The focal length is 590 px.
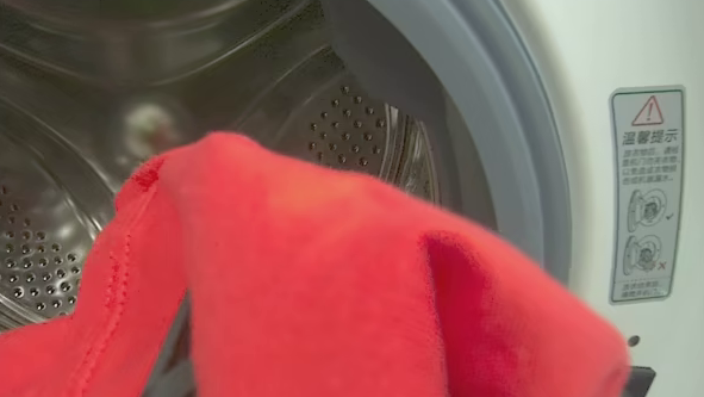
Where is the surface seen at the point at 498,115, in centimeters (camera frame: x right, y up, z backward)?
(4.6, 2.7, -19.9)

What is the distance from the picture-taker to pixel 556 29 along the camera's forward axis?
198mm

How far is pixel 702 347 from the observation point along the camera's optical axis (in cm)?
25.7

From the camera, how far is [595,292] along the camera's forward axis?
0.788 ft

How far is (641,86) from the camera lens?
0.699ft

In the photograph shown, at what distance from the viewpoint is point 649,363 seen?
0.260 metres

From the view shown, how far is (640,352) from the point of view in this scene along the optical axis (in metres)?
0.257

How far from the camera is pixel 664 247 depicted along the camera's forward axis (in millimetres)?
241

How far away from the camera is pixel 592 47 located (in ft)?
0.666

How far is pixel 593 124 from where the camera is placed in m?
0.214
